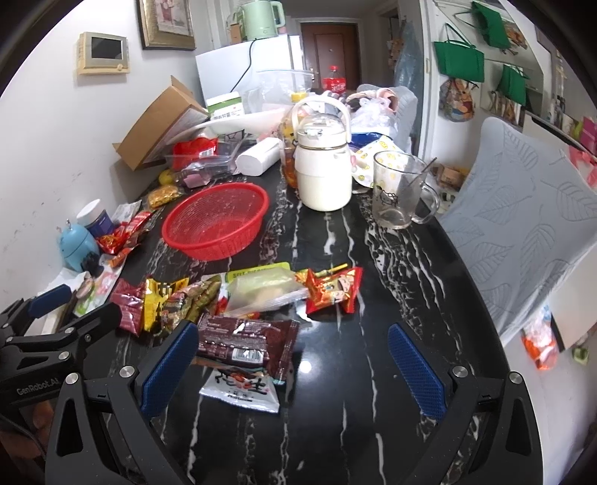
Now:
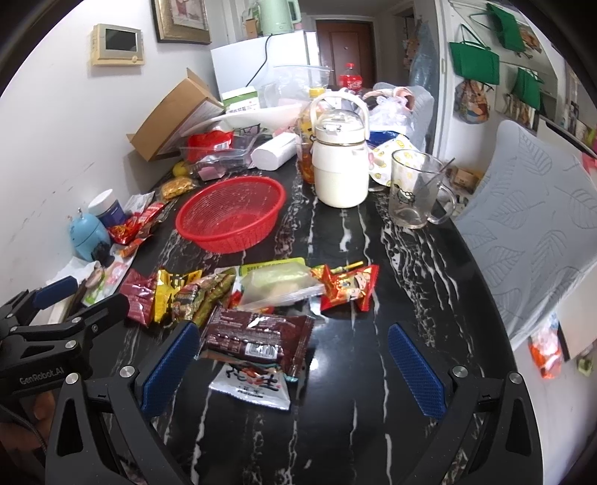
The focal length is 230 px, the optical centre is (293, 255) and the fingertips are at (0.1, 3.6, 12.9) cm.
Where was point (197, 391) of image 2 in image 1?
[191, 396]
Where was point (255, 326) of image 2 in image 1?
[241, 331]
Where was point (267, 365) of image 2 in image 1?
[254, 369]
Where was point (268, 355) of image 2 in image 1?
[255, 359]
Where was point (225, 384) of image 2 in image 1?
[215, 389]
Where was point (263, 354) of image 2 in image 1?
[250, 358]
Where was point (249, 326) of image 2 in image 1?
[235, 331]
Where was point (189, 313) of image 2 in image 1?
[177, 321]
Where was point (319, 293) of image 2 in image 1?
[304, 296]
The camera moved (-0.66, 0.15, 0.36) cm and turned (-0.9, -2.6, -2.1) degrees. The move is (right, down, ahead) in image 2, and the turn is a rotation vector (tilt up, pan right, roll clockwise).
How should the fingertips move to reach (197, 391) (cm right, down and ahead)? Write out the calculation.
Match in image 1: (191, 396)
Lens distortion: too large to triangulate
Estimated depth ≈ 20.0 cm
Right of the camera ≈ -10.3 cm
Down from the camera ≈ 14.6 cm
Offset = (right, down, depth) - fingertips = (-10.3, 14.6, 20.0) - (0.1, 3.6, 12.9) = (-10.4, 11.0, 7.1) cm
Between the fingers? no
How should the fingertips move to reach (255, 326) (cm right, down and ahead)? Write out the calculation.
Match in image 1: (241, 331)
Lens distortion: small
With the camera's turn undone = (241, 331) rotated by (0.9, 2.6, 2.1) degrees = (249, 325)
Shift in x = 249 - 255 = -6 px, too small to triangulate
Estimated depth ≈ 19.5 cm
Right of the camera ≈ -3.3 cm
Down from the camera ≈ 6.3 cm
Offset = (right, down, depth) - fingertips = (-3.3, 6.3, 19.5) - (0.1, 3.6, 12.9) = (-3.4, 2.7, 6.6) cm
Between the fingers? no
